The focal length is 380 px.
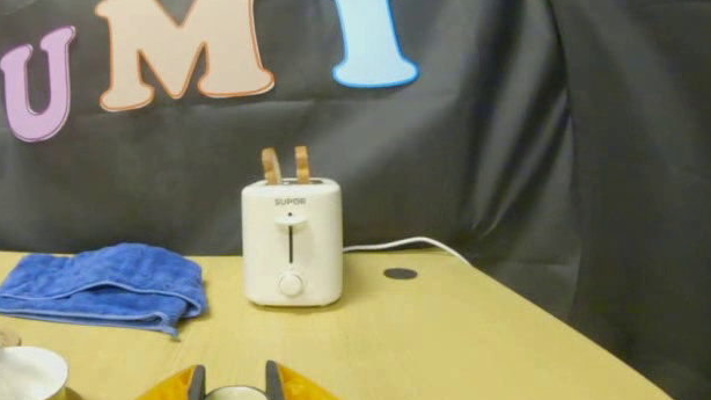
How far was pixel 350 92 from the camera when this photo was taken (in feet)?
2.40

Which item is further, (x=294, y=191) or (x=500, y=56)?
(x=500, y=56)

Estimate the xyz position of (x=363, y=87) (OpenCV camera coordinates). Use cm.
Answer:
(2.6, -25.4, 72.7)

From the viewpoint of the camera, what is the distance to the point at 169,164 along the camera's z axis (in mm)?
728

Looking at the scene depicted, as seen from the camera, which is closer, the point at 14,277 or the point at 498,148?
the point at 14,277

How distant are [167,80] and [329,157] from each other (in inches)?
15.68

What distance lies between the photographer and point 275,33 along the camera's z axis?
0.71 m

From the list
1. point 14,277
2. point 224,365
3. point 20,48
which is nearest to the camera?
point 224,365

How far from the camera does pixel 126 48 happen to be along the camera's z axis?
0.66 m

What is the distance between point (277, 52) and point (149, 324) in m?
0.64

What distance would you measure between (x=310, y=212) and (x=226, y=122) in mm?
406

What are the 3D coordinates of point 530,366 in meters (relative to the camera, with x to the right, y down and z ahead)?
(0.197, 0.182, 0.320)

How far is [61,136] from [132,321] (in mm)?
619

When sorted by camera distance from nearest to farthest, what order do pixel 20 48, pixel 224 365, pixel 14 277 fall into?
pixel 224 365 < pixel 14 277 < pixel 20 48

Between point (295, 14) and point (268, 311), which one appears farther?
point (295, 14)

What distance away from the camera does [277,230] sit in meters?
0.45

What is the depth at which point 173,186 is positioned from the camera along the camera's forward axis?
0.74m

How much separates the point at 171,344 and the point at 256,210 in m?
0.21

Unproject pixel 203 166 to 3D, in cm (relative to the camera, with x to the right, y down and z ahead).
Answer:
(-31.9, -8.4, 74.0)

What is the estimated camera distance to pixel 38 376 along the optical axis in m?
0.15

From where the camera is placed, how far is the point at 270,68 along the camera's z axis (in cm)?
72.4

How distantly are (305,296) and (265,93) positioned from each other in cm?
49.0

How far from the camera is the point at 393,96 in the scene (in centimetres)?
71.6
